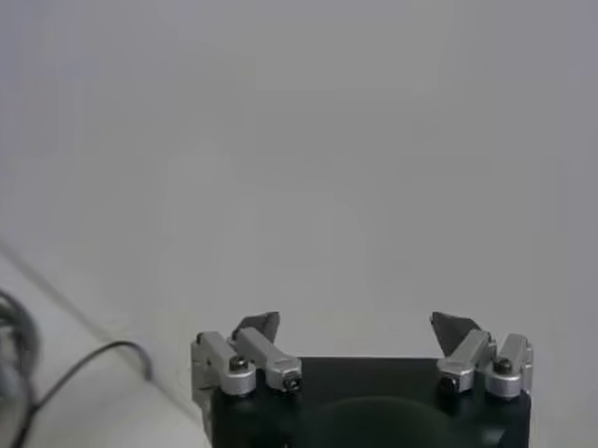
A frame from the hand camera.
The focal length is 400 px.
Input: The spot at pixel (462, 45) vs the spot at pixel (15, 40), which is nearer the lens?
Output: The spot at pixel (462, 45) is the nearer one.
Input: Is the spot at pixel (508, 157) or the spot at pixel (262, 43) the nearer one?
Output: The spot at pixel (508, 157), by the look of it.
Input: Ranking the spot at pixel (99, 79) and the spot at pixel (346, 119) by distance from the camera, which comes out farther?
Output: It's the spot at pixel (99, 79).
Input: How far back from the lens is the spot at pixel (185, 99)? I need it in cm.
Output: 54.2 cm or so.
